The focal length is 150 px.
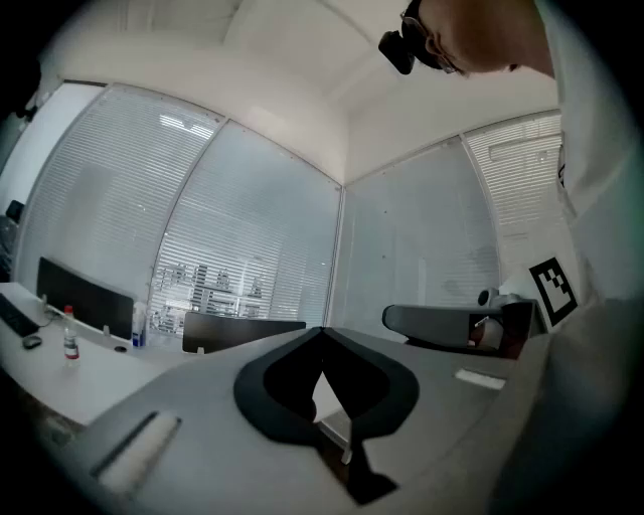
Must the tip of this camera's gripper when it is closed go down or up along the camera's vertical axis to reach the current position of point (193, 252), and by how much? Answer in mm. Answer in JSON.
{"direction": "up", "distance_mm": 69}

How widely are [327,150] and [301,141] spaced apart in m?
0.33

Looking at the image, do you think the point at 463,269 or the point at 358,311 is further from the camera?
the point at 358,311

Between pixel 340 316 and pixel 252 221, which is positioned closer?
pixel 252 221

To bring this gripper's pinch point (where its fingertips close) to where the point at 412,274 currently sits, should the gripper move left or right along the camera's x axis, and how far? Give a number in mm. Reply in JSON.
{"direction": "right", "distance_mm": 519}

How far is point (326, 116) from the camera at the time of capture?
144.4cm

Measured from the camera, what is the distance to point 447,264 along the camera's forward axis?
26.59 inches

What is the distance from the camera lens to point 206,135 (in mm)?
688

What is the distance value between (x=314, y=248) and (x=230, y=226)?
2.085 ft

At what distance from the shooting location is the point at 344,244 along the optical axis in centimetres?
131.5

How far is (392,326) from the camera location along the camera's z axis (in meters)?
0.12

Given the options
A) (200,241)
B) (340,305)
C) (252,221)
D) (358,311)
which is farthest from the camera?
(340,305)

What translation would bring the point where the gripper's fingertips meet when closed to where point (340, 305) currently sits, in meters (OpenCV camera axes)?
(0.137, 0.347, 1.078)

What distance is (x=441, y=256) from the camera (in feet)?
2.32

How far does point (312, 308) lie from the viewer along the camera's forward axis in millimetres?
1159

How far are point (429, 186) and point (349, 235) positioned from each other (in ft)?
2.35

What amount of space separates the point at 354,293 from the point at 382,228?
20.49 inches

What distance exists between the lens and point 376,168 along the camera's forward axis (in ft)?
3.94

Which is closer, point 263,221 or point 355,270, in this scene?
point 263,221

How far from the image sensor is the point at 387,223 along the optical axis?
1.02 m

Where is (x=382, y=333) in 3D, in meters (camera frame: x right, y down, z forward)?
(0.379, 0.489, 0.859)

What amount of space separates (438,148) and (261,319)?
169.0cm

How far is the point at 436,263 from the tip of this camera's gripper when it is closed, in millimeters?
869

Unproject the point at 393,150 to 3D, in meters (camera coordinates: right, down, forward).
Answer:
(0.624, -0.926, 1.100)

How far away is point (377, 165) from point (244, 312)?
5.139ft

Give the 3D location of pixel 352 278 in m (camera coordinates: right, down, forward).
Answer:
(0.234, 0.173, 1.160)

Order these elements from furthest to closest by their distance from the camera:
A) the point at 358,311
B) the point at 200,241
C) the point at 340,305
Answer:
the point at 340,305 > the point at 358,311 > the point at 200,241
